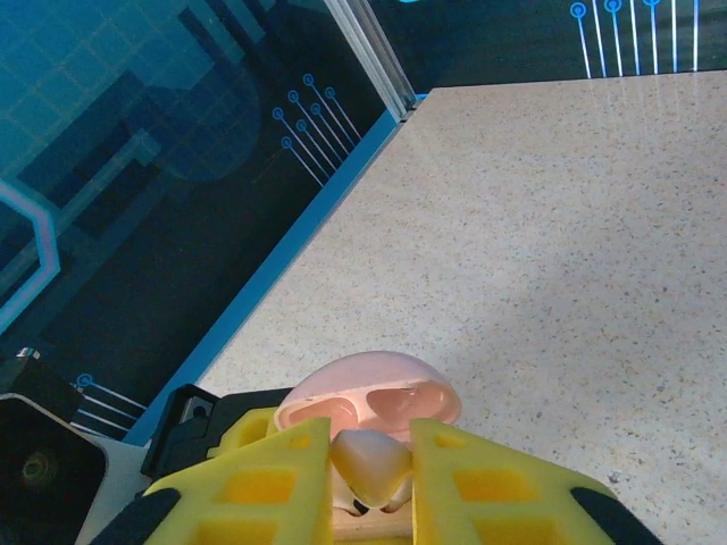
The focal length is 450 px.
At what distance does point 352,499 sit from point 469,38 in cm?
65.1

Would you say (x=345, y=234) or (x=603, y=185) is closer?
(x=603, y=185)

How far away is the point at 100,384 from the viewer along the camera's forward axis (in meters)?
0.584

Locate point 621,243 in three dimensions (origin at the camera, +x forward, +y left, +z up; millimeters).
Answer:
(393, -229, 30)

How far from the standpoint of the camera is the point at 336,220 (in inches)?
25.34

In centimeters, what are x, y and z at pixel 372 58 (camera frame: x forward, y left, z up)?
(71.2, -1.1, 35.2)

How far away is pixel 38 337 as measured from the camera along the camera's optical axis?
524 mm

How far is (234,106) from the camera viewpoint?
0.611 meters

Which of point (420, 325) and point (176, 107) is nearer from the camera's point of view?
point (420, 325)

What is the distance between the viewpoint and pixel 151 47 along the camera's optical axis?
1.731ft

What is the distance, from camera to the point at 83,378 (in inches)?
22.34

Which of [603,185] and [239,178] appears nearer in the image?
[603,185]

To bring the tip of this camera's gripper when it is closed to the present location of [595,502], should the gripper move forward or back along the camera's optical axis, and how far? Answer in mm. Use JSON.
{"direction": "back", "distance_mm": 34}

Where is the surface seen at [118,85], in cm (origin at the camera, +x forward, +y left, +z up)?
(51.5, 28.9, 22.4)

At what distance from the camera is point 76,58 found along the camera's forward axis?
48.3cm

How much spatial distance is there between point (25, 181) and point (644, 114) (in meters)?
0.672

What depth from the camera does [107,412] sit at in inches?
23.57

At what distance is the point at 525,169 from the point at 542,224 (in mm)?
89

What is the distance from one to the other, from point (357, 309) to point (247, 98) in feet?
1.126

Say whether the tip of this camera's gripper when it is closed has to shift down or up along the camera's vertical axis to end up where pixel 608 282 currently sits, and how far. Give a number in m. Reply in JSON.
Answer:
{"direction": "up", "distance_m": 0.030}

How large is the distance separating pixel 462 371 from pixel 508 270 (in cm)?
11.3

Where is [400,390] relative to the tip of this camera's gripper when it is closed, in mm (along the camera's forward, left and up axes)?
(12, -7, 8)

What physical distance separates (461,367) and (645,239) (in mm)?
196

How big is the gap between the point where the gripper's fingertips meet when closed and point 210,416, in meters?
0.077

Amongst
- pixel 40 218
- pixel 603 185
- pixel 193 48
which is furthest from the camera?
pixel 193 48

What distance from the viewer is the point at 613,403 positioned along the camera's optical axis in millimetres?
323

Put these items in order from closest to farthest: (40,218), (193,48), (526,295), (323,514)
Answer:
(323,514) → (526,295) → (40,218) → (193,48)
